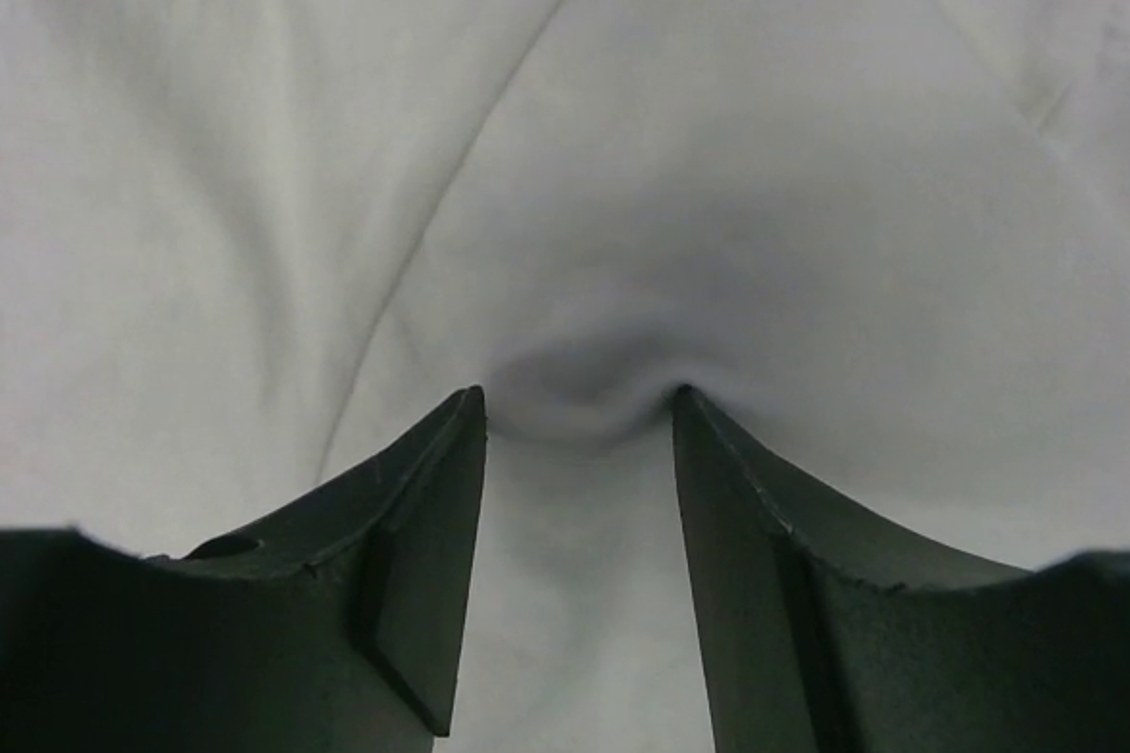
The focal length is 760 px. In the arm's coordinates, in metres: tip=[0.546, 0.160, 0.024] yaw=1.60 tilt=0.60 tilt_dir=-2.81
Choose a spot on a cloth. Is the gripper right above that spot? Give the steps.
Cloth: pixel (352, 129)
Spot straight below the gripper: (583, 392)
Offset right in the picture ≈ -0.047 m
Offset up in the picture ≈ 0.052 m
Picture right, in the arm's axes = (cos(yaw), sin(yaw)) = (cos(1.60), sin(1.60)) = (-0.029, 1.000)
Picture up, in the arm's axes = (-sin(yaw), cos(yaw)) = (-1.000, -0.029)
Move = offset right × picture right + offset up × picture up = -0.047 × (-0.029, 1.000) + 0.052 × (-1.000, -0.029) = (-0.051, -0.049) m
New position = tip + move = (0.546, 0.160) + (-0.051, -0.049) = (0.495, 0.111) m
Length of the move = √((-0.051)² + (-0.049)²) = 0.071 m
Lined up (within 0.02 m)? 0.071 ≥ 0.02, so no
